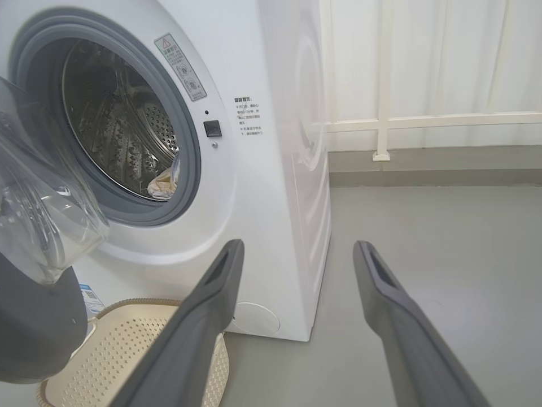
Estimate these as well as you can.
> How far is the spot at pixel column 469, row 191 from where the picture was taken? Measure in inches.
about 40.9 inches
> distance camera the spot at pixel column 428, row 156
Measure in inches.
about 47.8 inches
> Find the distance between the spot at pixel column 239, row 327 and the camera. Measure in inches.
about 23.5 inches
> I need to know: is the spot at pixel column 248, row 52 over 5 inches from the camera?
yes
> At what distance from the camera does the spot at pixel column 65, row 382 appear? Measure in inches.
about 19.1 inches
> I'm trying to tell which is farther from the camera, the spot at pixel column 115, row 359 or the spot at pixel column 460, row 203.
the spot at pixel column 460, row 203
